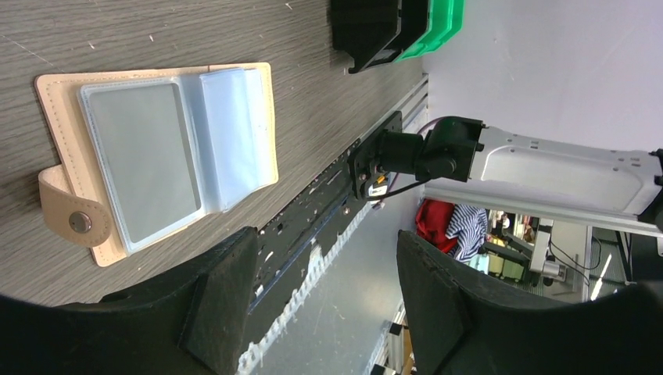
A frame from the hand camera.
- How far off is the green bin near x=449, y=19 from whoever took this picture?
a. 51 centimeters
b. 15 centimeters
c. 92 centimeters
d. 28 centimeters
- a.
- Judging by the image, how wide do you think the card holder near x=164, y=137 is?
a. 10 centimeters
b. 5 centimeters
- a.
- In this picture, how far from the camera is the card holder near x=164, y=137?
a. 5 centimeters
b. 8 centimeters
c. 12 centimeters
d. 20 centimeters
- d.
- The green bin near x=449, y=19 is how far from the card holder near x=164, y=137?
a. 12 centimeters
b. 47 centimeters
c. 24 centimeters
- b.
- What is the real-world size of the card holder near x=164, y=137 at its longest?
a. 8 centimeters
b. 16 centimeters
c. 2 centimeters
d. 4 centimeters
- b.
